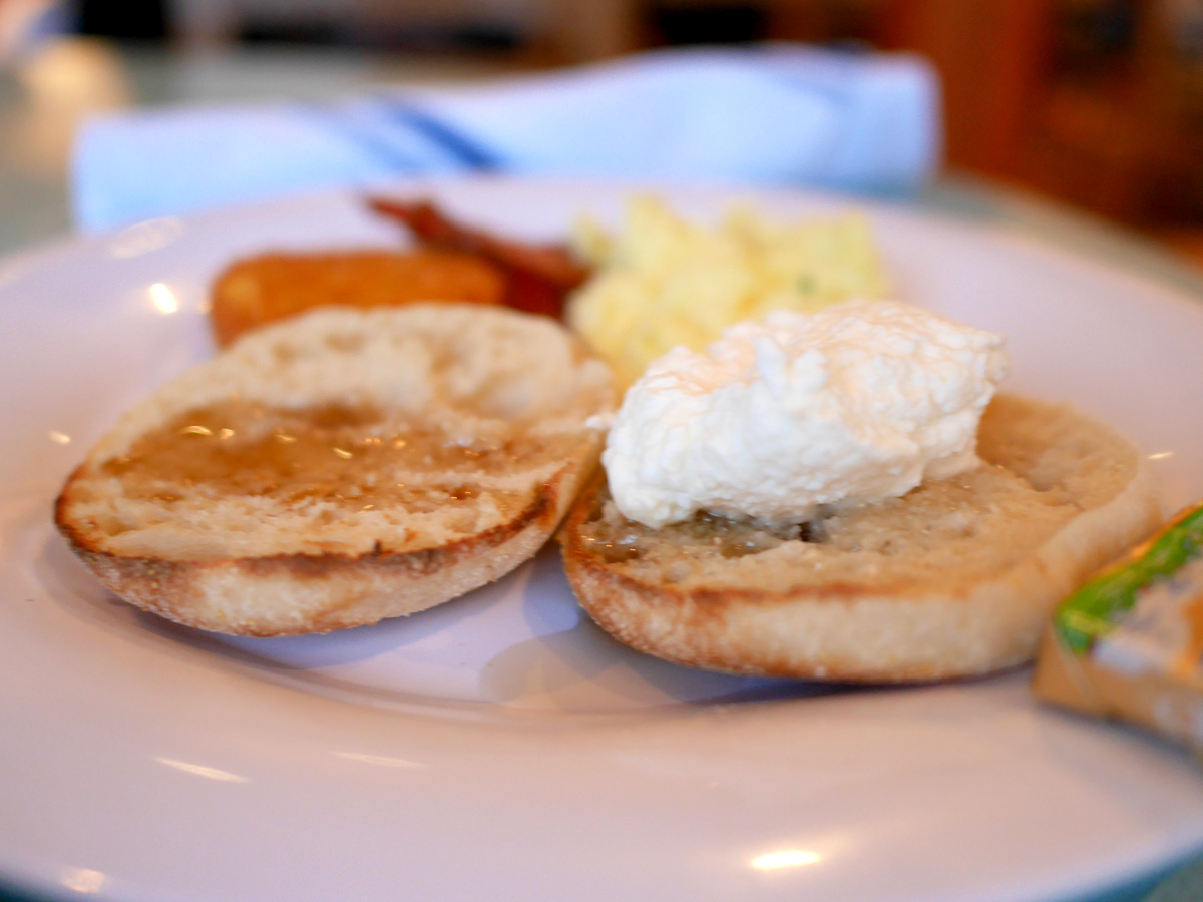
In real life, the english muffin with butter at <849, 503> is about 8.9 cm long.
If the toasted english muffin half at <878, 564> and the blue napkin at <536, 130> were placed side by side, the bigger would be the blue napkin.
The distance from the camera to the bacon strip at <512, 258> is 29.3 cm.
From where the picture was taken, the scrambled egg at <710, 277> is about 27.1 cm away.
